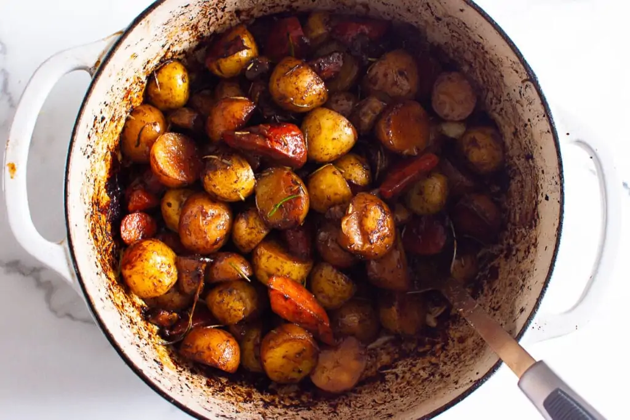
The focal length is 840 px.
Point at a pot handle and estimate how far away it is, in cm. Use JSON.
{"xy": [606, 236], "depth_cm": 46.4}
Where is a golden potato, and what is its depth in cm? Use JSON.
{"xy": [288, 353], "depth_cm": 50.0}
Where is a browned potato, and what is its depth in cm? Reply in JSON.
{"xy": [367, 227], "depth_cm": 49.3}
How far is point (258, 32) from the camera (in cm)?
53.4
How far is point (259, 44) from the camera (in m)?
0.535
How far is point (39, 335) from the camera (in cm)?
54.5
